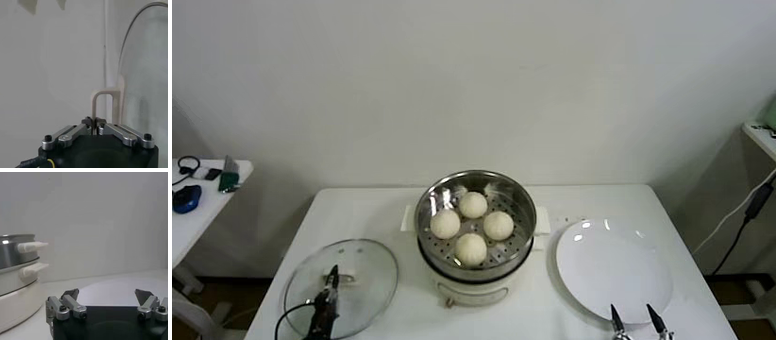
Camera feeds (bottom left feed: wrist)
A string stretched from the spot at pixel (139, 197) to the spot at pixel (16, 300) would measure 59.5 centimetres.
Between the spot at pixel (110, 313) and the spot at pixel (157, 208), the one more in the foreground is the spot at pixel (110, 313).
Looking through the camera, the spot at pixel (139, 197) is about 62.6 centimetres away.
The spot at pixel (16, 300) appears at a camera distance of 37.3 centimetres.
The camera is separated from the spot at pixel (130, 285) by 48.4 centimetres.
